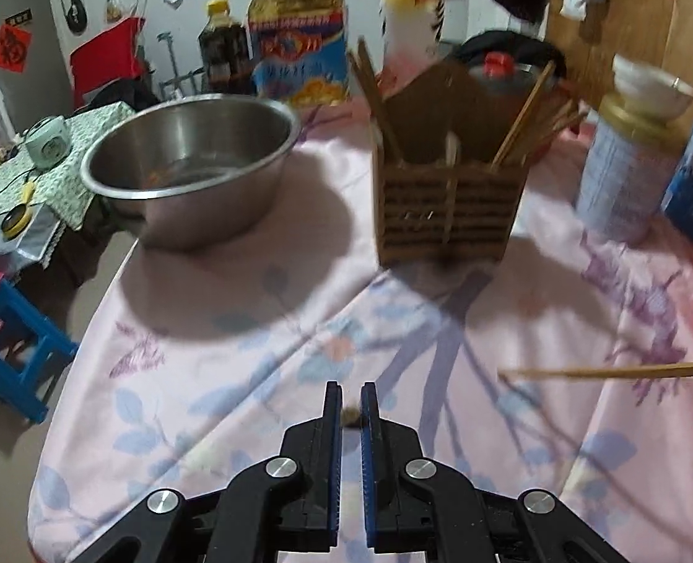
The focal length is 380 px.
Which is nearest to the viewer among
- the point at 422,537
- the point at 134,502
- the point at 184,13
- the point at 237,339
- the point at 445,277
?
the point at 422,537

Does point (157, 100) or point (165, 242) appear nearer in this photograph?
point (165, 242)

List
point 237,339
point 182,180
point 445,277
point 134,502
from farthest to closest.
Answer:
point 182,180, point 445,277, point 237,339, point 134,502

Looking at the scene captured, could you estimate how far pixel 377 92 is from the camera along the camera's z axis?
304 mm

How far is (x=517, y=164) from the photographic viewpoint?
31.7cm

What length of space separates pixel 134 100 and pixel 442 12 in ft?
7.125

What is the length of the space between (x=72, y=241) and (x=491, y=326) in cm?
202.9

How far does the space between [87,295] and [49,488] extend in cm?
152.6

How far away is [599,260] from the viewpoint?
398 millimetres

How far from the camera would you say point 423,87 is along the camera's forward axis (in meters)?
0.319

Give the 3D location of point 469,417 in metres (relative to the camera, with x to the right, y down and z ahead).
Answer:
(0.098, 0.108, 0.280)

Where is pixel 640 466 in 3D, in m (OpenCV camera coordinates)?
(0.253, 0.155, 0.226)

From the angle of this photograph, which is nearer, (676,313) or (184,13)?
(676,313)

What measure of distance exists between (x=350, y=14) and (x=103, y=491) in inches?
105.44

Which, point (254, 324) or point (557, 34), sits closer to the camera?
point (254, 324)

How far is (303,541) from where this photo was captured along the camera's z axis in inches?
2.57

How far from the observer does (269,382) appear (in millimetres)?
310

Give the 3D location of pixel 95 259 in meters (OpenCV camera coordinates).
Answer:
(-1.239, -0.120, 1.592)

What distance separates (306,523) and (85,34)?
10.978 feet

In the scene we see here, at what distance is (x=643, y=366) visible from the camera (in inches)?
11.41

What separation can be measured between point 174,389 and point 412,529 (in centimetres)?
29.5

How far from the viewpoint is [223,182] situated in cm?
33.4

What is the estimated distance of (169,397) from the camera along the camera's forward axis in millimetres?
299
